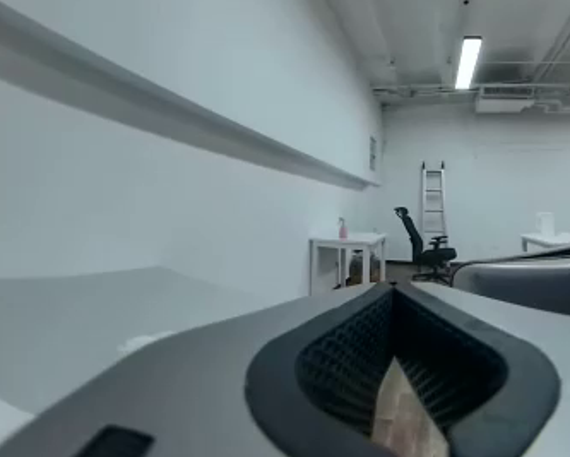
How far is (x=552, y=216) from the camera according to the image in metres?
1.703

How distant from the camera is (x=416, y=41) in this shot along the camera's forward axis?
2.508 metres

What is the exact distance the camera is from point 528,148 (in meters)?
2.997

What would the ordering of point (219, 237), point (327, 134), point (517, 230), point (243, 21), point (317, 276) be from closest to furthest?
point (243, 21) < point (219, 237) < point (327, 134) < point (317, 276) < point (517, 230)

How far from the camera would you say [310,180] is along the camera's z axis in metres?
2.604

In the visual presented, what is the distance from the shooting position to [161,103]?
1.197m

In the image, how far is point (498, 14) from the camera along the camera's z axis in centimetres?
157.3

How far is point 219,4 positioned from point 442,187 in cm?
430.8

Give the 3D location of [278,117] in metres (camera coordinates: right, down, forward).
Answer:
(-0.082, -0.757, 1.745)

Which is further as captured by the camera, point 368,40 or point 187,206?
point 368,40

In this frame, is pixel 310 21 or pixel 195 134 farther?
pixel 310 21

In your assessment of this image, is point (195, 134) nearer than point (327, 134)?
Yes

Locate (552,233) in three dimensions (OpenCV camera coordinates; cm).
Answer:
(259.7, 24.3, 172.0)

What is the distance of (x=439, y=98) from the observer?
369.3cm

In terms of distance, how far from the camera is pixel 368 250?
7.738 ft

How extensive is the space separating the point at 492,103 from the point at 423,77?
4.301ft

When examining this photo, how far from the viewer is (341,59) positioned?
2496 millimetres

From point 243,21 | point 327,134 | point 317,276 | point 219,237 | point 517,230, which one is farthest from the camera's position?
point 517,230

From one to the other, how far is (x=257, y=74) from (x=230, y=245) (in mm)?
1085

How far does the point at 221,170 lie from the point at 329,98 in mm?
1454

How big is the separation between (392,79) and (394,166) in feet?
5.602

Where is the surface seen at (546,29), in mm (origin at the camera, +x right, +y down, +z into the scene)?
(3103, -2426, 1422)

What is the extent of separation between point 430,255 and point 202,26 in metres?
3.562
